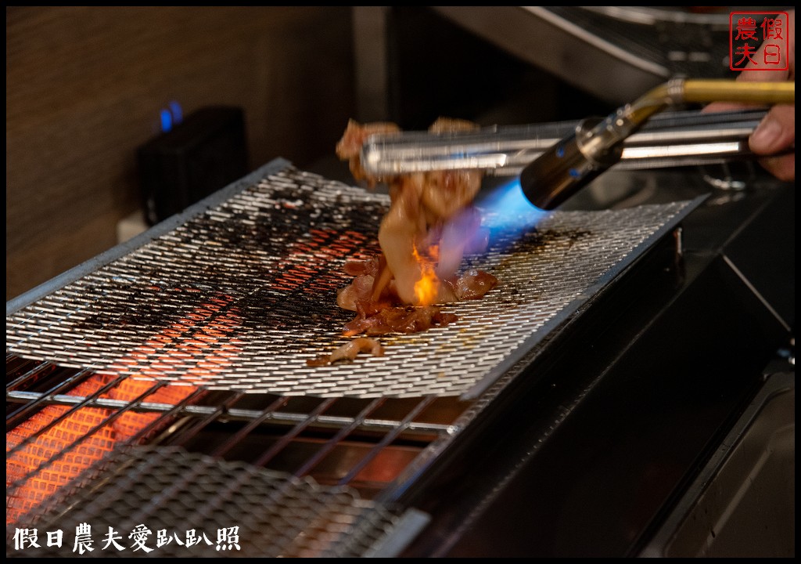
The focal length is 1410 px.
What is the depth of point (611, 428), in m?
0.768
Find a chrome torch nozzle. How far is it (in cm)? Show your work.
Position in the image: (619, 127)
Endpoints: (520, 182), (794, 84)
Apparent span = √((794 − 520)² + (182 − 84)²) = 291 px
True span ≈ 15.8 cm
Distance = focal length × true span / apparent span = 1410 × 15.8 / 291 = 76.6 cm
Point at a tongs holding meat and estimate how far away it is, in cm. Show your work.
Position in the image: (540, 137)
Endpoints: (360, 157), (755, 128)
Apparent span = √((755 − 360)² + (157 − 128)²) = 396 px
True span ≈ 22.0 cm
Distance = focal length × true span / apparent span = 1410 × 22.0 / 396 = 78.3 cm
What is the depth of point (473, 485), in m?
0.696
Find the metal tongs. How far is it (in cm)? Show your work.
Position in the image: (591, 139)
Endpoints: (367, 171), (793, 101)
Apparent span = √((793 − 367)² + (171 − 101)²) = 432 px
True span ≈ 23.9 cm
Distance = focal length × true span / apparent span = 1410 × 23.9 / 432 = 78.0 cm
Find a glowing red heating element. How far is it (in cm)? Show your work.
Position in the image: (108, 428)
Endpoints: (5, 500), (235, 312)
Apparent span = √((235 − 5)² + (500 − 312)²) = 297 px
True span ≈ 16.0 cm
Distance = focal length × true span / apparent span = 1410 × 16.0 / 297 = 76.0 cm
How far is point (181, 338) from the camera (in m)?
0.804
